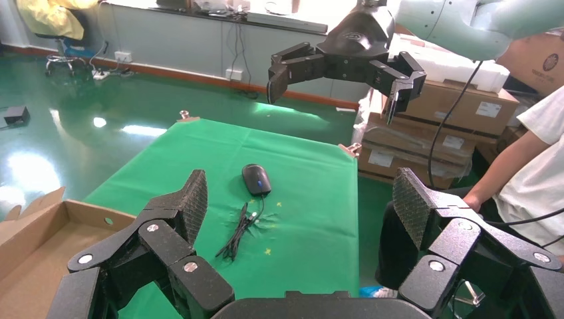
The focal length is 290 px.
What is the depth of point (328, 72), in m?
0.326
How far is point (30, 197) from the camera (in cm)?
163.8
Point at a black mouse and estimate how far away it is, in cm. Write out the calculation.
Location: (257, 179)
Edges: (245, 184), (267, 176)
Size in the image = √((267 - 245)² + (184 - 176)²) = 23 px
Actual size ≈ 5.5 cm
Depth = focal length · actual size / size in the image = 290 · 5.5 / 23 = 69.3 cm
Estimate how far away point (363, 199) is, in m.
1.830
